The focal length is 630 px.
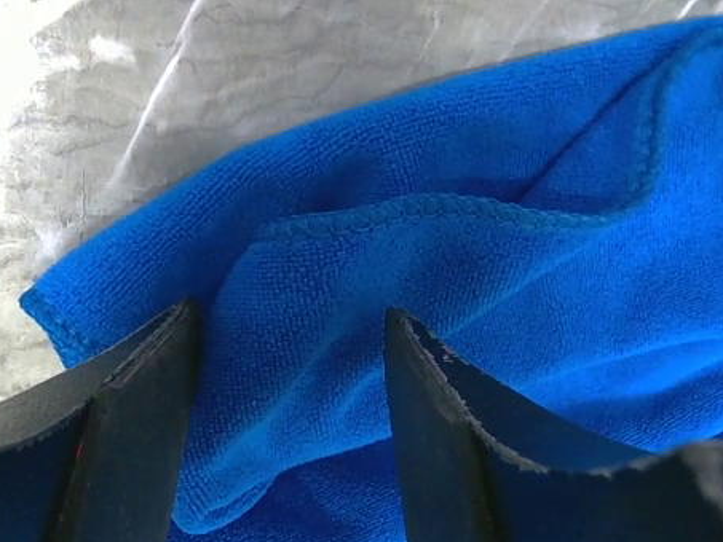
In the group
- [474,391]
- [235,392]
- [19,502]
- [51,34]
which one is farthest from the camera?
[235,392]

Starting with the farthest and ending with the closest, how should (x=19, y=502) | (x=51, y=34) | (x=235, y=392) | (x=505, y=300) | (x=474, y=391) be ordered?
(x=505, y=300) > (x=235, y=392) > (x=51, y=34) > (x=474, y=391) > (x=19, y=502)

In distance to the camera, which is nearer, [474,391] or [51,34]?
[474,391]

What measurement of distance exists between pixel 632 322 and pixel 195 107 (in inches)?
5.26

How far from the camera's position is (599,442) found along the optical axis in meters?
0.075

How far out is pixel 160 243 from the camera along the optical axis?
0.436 ft

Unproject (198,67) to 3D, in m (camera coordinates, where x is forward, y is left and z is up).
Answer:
(0.129, 0.035, 0.043)

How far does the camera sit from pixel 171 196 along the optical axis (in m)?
0.134

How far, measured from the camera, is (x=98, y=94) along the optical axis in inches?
4.97

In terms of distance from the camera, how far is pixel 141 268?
0.133m

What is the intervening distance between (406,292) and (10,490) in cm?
9.9

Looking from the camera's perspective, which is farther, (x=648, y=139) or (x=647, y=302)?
(x=647, y=302)

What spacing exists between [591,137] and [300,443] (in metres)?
0.105

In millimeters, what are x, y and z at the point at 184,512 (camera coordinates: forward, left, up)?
(153, 44, -60)

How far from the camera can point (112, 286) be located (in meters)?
0.132

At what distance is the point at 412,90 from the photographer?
147 mm

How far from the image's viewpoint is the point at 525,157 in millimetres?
152

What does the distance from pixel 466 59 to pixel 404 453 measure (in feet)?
0.294

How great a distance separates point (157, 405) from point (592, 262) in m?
0.118

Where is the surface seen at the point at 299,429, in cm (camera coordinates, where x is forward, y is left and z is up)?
(15.8, 1.6, -4.0)

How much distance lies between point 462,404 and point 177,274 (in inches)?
2.92

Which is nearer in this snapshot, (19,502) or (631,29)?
(19,502)

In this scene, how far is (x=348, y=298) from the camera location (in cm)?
14.0
